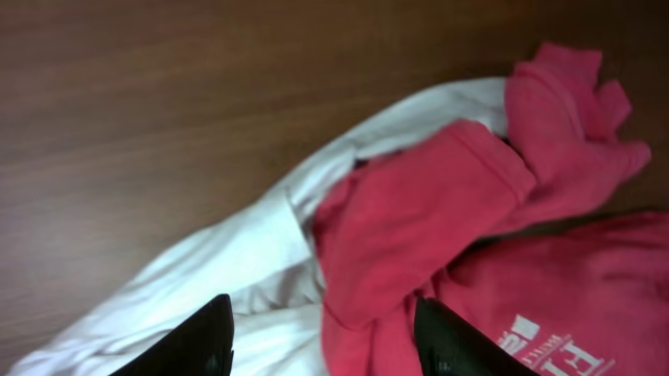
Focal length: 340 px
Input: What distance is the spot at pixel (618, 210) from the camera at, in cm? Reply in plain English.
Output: It's 28.3 cm away.
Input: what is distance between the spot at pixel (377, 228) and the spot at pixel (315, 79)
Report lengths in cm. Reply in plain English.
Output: Approximately 16.6 cm.
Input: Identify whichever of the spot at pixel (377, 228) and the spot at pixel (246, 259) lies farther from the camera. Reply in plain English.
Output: The spot at pixel (246, 259) is further away.
